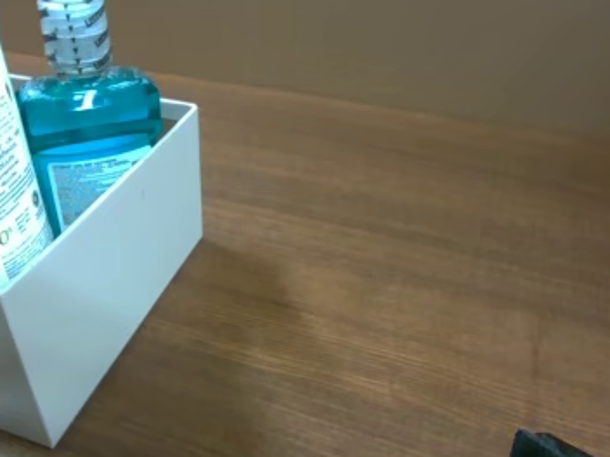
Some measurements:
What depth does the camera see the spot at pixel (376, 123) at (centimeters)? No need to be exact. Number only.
58
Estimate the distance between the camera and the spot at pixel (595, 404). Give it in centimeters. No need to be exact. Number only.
32
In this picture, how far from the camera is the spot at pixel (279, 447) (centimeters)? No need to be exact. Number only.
28
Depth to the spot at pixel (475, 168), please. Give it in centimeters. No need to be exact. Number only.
52
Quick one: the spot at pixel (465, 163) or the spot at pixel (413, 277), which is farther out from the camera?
spot at pixel (465, 163)
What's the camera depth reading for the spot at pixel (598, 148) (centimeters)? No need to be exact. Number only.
57
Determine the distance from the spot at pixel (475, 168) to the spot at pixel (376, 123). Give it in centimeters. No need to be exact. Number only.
12
